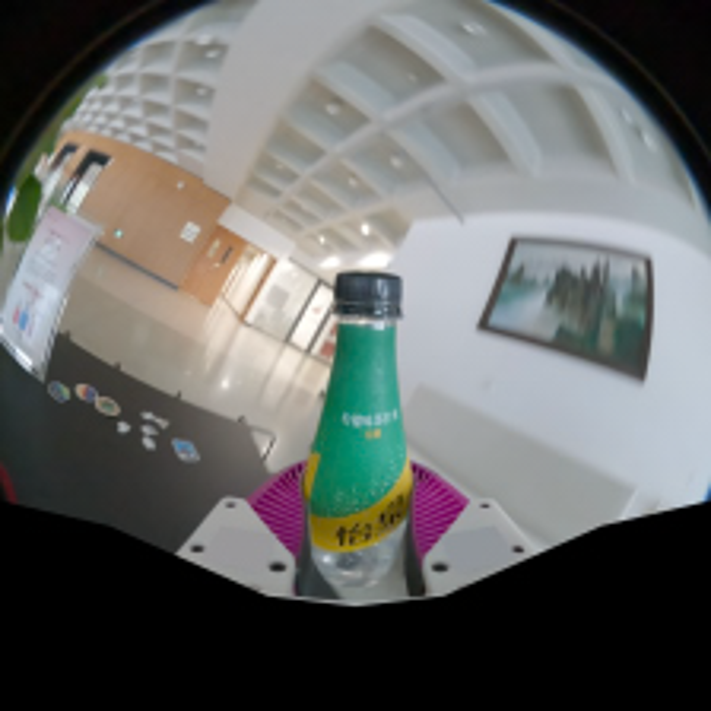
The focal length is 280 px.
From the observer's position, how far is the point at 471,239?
2.827 metres

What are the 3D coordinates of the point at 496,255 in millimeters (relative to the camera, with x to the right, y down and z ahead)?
(1446, -1018, 2461)

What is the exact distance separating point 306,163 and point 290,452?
442.0cm

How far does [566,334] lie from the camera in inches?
64.41

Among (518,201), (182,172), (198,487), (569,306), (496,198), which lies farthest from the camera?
(182,172)

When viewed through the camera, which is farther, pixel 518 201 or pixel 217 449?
pixel 518 201

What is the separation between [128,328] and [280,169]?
4.159 m

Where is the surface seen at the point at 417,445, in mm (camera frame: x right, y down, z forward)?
(473, 701, 2023)

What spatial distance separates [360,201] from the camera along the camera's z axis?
437.4cm

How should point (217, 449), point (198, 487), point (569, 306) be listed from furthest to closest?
point (569, 306)
point (217, 449)
point (198, 487)

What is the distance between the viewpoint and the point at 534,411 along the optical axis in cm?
166.1

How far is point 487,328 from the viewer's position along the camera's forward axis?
225.7 cm

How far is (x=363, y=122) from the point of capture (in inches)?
99.57

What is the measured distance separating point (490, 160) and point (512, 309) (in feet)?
5.756

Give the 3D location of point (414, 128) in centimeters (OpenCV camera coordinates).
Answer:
(63.7, -246.8, 220.7)

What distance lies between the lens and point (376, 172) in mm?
3369

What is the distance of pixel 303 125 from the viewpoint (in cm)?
259.8

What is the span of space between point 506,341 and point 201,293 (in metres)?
7.087

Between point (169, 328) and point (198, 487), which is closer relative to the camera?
point (198, 487)

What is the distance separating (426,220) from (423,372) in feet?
7.910

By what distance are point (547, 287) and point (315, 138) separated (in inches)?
128.49

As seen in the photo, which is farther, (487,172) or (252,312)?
(252,312)

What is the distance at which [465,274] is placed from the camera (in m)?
2.713
